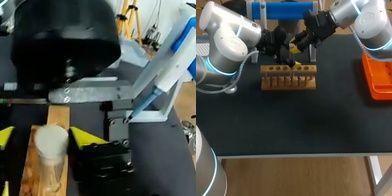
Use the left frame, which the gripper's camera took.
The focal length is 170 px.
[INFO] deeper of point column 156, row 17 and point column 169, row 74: Point column 156, row 17
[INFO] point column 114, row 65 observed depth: 54.4 centimetres
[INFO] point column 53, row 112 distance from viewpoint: 27.5 centimetres
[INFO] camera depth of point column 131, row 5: 173.4 centimetres
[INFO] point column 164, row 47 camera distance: 27.6 centimetres
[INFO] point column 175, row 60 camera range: 22.2 centimetres
